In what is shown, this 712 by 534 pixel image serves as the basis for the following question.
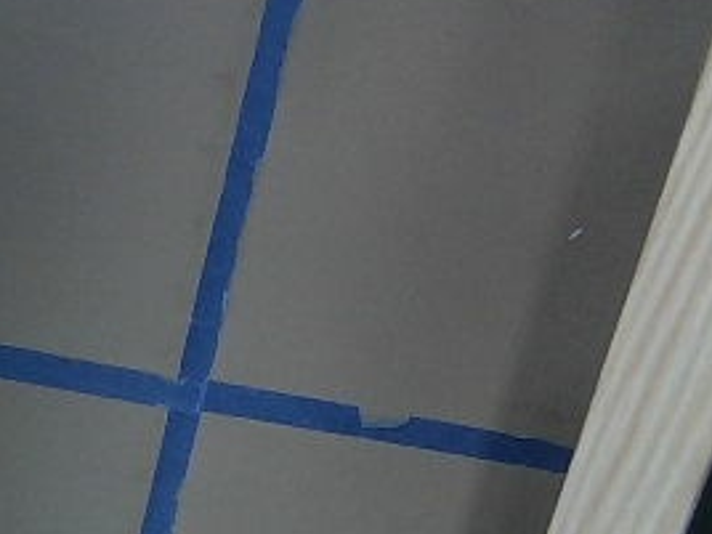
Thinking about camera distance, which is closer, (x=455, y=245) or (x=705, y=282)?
(x=705, y=282)

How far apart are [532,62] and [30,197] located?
149 mm

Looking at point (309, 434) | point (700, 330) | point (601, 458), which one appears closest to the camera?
point (700, 330)

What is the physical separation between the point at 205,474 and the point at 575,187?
0.140m

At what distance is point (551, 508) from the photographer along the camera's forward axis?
0.408 meters

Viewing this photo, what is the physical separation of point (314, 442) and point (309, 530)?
0.029m

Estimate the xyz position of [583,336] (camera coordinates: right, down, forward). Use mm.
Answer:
(70, 22, 399)

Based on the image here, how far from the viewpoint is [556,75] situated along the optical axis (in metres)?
0.380

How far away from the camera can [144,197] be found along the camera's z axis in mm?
351

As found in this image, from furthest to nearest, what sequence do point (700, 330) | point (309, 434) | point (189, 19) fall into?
point (309, 434)
point (189, 19)
point (700, 330)

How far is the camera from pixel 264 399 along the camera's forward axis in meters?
0.372

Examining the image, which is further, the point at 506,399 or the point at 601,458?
the point at 506,399

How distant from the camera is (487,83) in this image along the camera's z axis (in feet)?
1.227

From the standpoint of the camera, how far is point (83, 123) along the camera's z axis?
0.342m

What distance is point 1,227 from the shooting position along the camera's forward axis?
0.340m

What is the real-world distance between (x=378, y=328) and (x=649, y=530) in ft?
0.554

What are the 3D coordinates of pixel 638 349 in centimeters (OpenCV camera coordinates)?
(5.2, 1.6, 24.1)

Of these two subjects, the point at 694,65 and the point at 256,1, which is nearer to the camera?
the point at 256,1

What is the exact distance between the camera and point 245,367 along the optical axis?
369 mm

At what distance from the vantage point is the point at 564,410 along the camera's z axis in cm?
40.2

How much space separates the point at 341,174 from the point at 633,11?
9.7cm

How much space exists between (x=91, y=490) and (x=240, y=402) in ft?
0.170

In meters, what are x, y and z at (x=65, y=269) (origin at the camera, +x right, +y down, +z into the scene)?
(-0.082, 0.000, 0.348)
